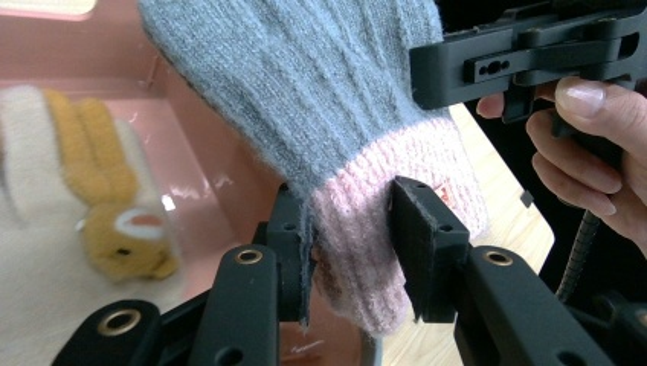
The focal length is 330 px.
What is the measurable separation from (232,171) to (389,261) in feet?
0.508

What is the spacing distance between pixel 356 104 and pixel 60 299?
14.5 cm

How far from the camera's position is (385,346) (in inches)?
10.92

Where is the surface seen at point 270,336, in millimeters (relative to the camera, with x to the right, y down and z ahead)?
(-8, 22, 48)

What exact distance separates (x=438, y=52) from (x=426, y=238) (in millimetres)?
77

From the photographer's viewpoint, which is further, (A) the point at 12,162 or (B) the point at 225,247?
(B) the point at 225,247

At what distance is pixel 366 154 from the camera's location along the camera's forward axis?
98 mm

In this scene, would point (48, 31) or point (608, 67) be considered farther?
point (48, 31)

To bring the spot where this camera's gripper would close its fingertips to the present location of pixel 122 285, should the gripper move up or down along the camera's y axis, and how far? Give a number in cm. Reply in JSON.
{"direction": "down", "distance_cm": 4.1}

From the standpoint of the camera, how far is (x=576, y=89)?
5.21 inches

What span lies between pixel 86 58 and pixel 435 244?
261 mm

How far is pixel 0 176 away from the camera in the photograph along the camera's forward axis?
0.520 feet

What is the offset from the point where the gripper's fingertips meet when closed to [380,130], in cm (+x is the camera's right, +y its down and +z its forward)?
(1.0, -2.6, 0.3)

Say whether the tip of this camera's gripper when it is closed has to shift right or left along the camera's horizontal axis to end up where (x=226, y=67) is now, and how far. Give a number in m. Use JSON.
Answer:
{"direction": "left", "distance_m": 0.033}

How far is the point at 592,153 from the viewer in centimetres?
17.4

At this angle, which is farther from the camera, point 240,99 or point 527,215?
point 527,215

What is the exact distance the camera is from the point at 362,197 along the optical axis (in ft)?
0.343

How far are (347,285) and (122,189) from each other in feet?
0.477

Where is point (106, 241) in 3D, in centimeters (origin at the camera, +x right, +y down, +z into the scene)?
(-10.2, 2.8, 15.5)

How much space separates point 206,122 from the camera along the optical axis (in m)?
0.240

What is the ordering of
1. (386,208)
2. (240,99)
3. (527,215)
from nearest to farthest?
(240,99)
(386,208)
(527,215)

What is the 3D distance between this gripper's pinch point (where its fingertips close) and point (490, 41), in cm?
8.2

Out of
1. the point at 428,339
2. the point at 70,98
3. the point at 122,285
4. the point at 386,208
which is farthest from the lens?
the point at 428,339

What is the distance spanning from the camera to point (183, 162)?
0.250 meters

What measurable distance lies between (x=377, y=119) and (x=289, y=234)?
0.197ft

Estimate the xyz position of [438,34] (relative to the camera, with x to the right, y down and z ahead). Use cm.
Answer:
(4.5, -5.8, 12.9)

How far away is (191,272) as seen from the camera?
0.716 ft
